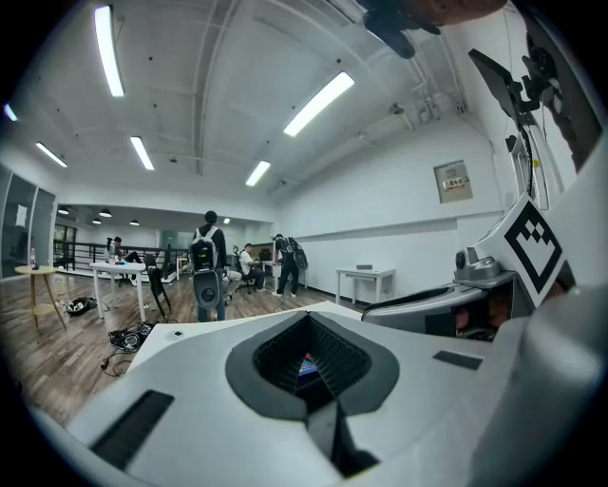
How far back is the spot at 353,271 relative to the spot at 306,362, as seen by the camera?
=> 1.94 metres
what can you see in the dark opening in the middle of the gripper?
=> a small blue and red bit of something
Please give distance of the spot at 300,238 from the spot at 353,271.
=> 2.16 metres
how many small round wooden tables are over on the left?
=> just one
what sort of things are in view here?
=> there are people, backpacks, white desks, ceiling lights, cables on the floor and a black and white marker.
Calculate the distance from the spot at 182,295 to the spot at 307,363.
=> 3.60 metres
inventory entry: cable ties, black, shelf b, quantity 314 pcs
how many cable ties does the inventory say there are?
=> the inventory lists 314 pcs of cable ties.
